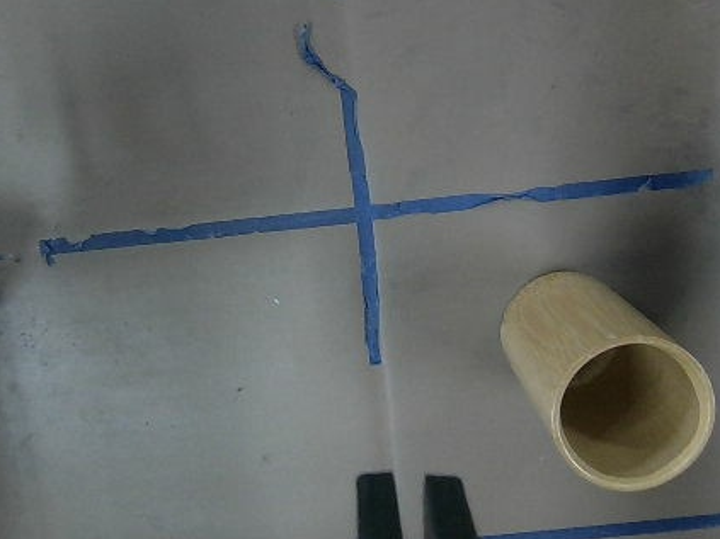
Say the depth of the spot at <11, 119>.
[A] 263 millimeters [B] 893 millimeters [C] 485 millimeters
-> [C] 485 millimeters
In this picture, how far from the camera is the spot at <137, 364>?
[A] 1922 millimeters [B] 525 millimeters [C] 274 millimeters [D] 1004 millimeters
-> [B] 525 millimeters
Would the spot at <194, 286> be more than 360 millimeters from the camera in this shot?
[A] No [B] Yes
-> [B] Yes
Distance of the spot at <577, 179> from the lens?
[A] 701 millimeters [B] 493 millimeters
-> [B] 493 millimeters
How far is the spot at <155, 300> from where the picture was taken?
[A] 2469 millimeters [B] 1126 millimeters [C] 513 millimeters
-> [C] 513 millimeters
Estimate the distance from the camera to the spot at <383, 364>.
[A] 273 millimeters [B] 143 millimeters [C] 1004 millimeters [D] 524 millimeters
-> [D] 524 millimeters
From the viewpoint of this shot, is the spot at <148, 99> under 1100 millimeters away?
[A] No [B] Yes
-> [B] Yes
